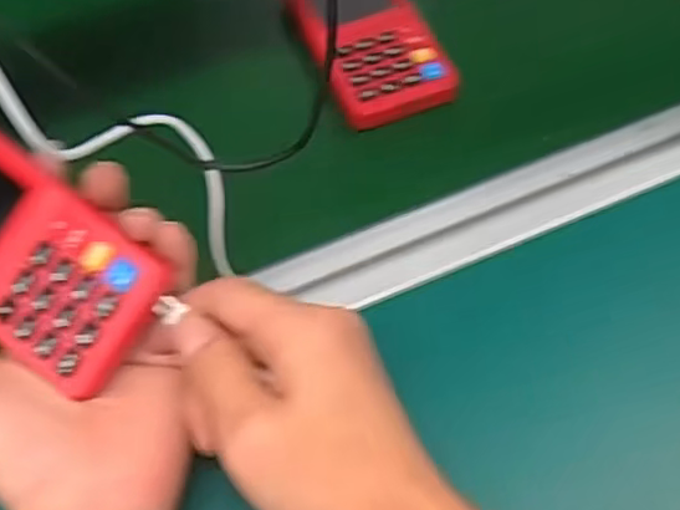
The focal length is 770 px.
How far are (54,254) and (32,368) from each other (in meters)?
0.048

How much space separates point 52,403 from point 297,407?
0.109 metres

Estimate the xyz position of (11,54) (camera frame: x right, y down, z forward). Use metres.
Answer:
(-0.252, -0.154, 0.580)

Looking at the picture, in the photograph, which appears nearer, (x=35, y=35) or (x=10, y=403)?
(x=10, y=403)

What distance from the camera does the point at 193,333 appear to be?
1.045 ft

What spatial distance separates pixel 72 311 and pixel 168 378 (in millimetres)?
50

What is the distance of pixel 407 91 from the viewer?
45.6cm

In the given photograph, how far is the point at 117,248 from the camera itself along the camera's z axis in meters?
0.316

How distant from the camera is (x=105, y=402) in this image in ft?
1.060

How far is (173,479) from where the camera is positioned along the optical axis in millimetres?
320

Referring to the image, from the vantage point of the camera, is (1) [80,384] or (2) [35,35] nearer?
(1) [80,384]

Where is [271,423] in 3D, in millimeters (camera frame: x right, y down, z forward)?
(-24, 60, 276)

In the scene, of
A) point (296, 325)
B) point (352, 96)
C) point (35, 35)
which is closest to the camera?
point (296, 325)

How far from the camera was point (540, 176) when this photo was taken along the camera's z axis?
443 millimetres

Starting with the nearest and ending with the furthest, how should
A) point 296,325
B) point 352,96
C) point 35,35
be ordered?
1. point 296,325
2. point 352,96
3. point 35,35

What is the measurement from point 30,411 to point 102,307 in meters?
0.050

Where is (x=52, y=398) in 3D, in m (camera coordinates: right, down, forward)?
(-0.119, 0.059, 0.316)

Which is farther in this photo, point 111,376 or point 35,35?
point 35,35

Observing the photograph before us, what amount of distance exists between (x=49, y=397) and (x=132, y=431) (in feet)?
0.121

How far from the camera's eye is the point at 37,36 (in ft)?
1.909

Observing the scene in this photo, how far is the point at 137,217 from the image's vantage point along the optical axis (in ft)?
1.027

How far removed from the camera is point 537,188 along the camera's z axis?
43.7 centimetres
